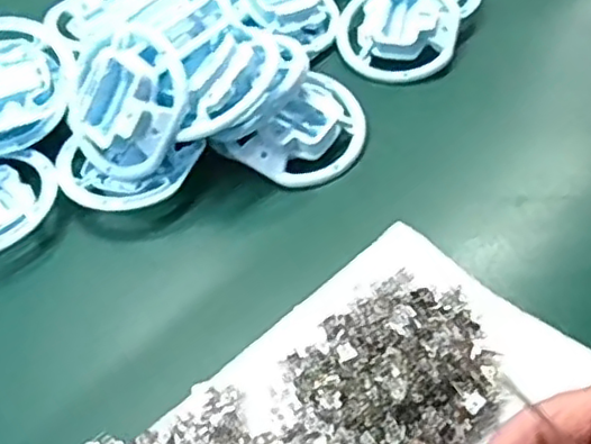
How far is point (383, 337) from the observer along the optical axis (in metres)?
0.398

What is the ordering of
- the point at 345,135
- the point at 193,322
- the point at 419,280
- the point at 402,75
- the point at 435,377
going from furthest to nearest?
the point at 402,75 → the point at 345,135 → the point at 193,322 → the point at 419,280 → the point at 435,377

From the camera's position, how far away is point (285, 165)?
0.527 meters

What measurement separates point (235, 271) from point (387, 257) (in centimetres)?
11.0

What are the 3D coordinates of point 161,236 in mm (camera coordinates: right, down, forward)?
(-94, 10, 509)

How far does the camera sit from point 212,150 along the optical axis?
547mm

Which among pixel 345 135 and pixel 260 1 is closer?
pixel 345 135

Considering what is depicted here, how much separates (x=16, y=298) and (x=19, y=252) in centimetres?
3.8

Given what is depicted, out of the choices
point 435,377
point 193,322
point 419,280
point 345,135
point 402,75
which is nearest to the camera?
point 435,377

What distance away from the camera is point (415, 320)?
401 mm

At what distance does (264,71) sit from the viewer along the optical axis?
0.507 metres

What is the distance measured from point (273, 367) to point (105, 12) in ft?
1.352

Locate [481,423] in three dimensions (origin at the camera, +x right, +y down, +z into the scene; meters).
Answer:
(0.097, 0.105, 0.366)

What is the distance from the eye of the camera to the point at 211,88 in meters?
0.490

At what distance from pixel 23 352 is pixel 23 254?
0.249ft

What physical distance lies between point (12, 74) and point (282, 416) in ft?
1.138

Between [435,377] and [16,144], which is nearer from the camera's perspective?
[435,377]

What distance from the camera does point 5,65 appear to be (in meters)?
0.563

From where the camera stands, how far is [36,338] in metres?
0.456

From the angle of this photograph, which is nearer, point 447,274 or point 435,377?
point 435,377

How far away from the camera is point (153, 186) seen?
1.702 ft

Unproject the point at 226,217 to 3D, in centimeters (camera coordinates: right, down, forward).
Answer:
(-4.9, -0.3, 51.8)
